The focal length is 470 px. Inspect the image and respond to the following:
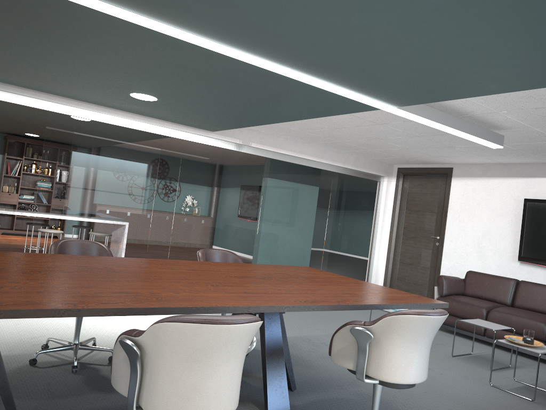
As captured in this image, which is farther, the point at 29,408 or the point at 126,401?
the point at 126,401

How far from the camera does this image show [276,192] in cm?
670

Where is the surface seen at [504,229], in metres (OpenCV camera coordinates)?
(3.11, 0.33, 6.36)

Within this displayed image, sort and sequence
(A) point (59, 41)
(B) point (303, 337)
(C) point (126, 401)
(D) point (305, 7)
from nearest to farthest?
(D) point (305, 7), (C) point (126, 401), (A) point (59, 41), (B) point (303, 337)

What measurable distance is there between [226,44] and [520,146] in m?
3.91

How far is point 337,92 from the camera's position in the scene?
10.9 ft

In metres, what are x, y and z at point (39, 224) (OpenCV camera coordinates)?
(-2.44, 0.20, 4.94)

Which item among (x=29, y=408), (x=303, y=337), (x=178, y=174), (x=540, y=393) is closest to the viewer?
(x=29, y=408)

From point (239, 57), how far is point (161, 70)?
817 mm

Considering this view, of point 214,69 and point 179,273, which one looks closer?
point 179,273

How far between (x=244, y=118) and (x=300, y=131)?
133 centimetres

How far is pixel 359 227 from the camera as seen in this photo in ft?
25.3

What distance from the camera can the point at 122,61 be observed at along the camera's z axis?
3295 mm

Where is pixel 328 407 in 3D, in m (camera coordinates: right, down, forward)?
(0.34, 1.22, 2.86)

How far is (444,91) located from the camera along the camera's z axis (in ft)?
9.94

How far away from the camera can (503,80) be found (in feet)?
8.80

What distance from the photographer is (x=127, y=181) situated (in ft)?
17.9

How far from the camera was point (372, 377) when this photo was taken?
7.41 ft

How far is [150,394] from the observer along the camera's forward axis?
1.58 meters

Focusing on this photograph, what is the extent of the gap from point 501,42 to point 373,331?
1466 millimetres

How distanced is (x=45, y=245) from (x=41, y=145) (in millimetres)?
5571

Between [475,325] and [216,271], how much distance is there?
2.93 metres

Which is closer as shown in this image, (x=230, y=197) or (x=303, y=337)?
(x=303, y=337)
